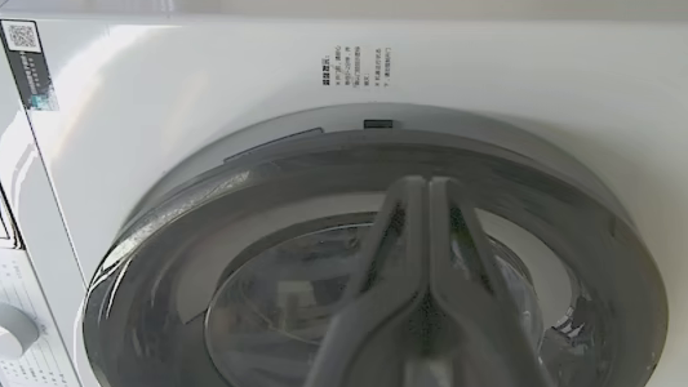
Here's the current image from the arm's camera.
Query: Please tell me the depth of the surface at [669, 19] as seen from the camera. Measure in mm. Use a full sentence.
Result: From where the picture was taken, the surface at [669, 19] is about 358 mm away.
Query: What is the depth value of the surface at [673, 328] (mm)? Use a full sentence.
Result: The camera is separated from the surface at [673, 328] by 548 mm.
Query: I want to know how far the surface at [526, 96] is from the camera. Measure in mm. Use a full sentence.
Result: The distance between the lens and the surface at [526, 96] is 394 mm.
